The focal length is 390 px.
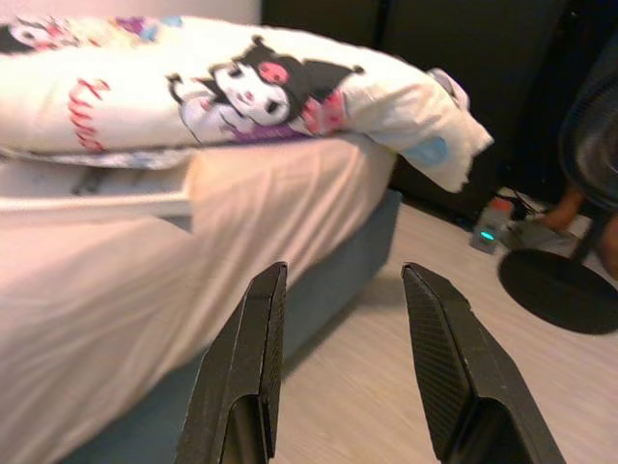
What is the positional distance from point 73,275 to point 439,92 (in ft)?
1.743

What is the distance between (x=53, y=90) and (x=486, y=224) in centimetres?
109.2

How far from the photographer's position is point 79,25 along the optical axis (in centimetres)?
88.0

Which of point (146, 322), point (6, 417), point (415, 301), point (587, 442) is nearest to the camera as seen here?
point (415, 301)

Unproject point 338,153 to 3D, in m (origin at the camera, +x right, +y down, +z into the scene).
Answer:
(0.041, -0.107, 0.571)

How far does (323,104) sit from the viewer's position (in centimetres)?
53.2

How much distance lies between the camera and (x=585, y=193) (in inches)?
35.53

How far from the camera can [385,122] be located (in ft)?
1.907

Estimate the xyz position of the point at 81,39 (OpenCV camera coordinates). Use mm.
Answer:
(-485, -397, 825)

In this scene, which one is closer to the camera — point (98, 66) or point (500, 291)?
point (98, 66)

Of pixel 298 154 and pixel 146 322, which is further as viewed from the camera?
pixel 298 154

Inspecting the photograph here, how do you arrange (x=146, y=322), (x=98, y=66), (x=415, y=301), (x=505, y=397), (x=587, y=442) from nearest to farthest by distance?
(x=505, y=397), (x=415, y=301), (x=146, y=322), (x=98, y=66), (x=587, y=442)

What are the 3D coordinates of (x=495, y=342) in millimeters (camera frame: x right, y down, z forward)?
(37, 23, 77)

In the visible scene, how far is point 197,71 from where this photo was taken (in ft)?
1.669

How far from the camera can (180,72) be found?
503 mm

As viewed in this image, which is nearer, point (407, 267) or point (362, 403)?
point (407, 267)

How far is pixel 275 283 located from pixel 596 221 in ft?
3.673

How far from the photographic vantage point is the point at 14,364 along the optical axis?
285 millimetres

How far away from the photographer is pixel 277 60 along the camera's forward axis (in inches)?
21.31

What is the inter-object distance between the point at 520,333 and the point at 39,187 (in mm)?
973

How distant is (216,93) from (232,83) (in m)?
0.025

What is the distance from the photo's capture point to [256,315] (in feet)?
0.273

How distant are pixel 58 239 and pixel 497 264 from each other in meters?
1.123
